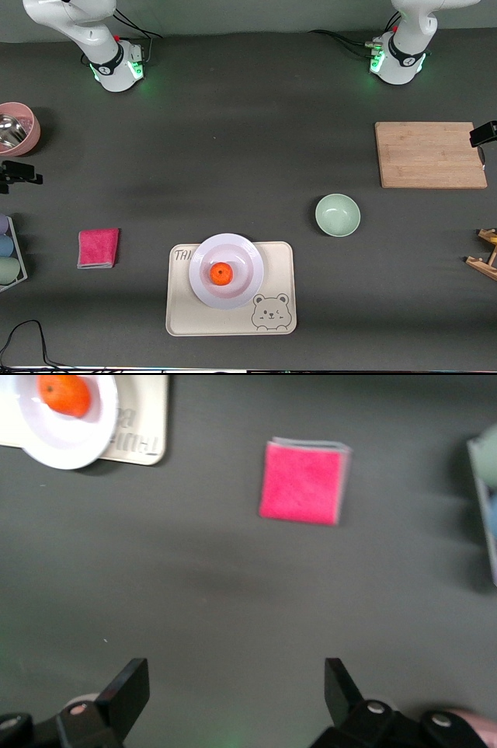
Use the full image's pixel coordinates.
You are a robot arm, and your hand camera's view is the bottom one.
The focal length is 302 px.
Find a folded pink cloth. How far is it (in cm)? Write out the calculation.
Location: (303, 482)
Edge pixels: (263, 475), (345, 484)
Apparent size = sqrt((345 - 263)^2 + (484 - 475)^2) = 82 px
Real size: about 12.7 cm
Depth = focal length * real size / apparent size = 302 * 12.7 / 82 = 46.8 cm
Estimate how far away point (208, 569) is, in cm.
54.7
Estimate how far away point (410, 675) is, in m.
0.52
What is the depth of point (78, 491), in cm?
56.2
